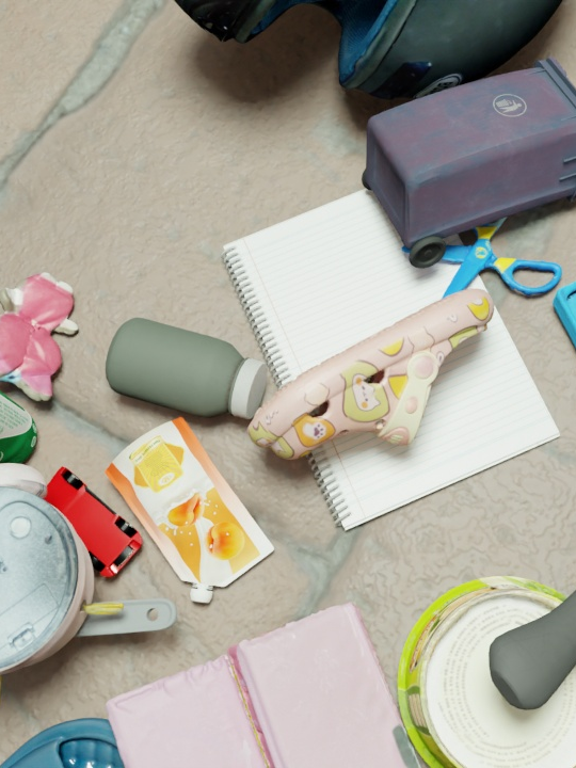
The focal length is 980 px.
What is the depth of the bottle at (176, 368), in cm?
72.0
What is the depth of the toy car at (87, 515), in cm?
70.9
